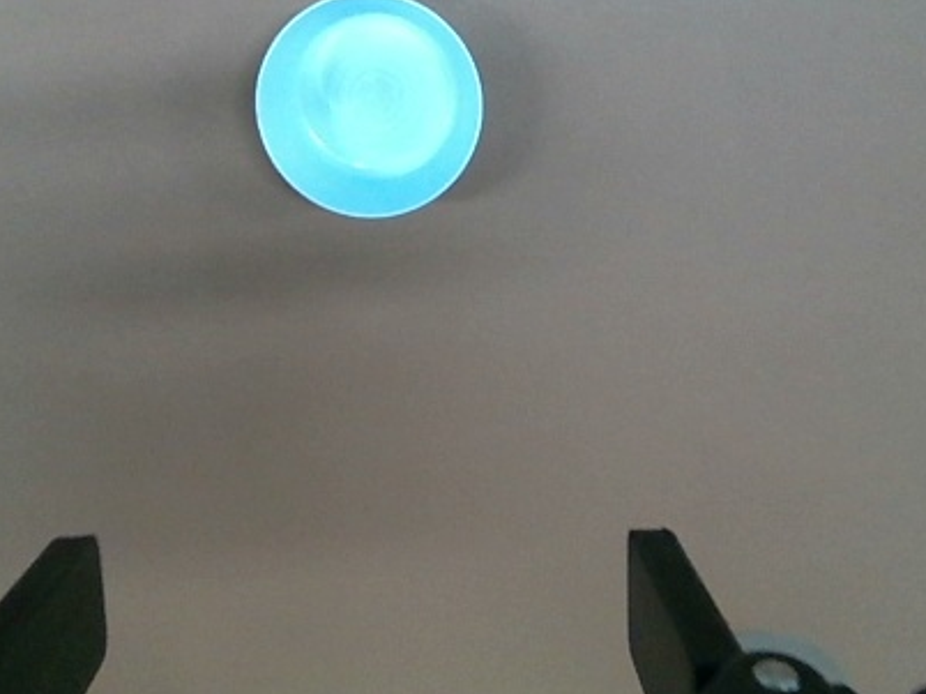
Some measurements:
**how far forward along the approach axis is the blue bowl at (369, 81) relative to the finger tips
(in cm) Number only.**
35.8

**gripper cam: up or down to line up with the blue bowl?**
up

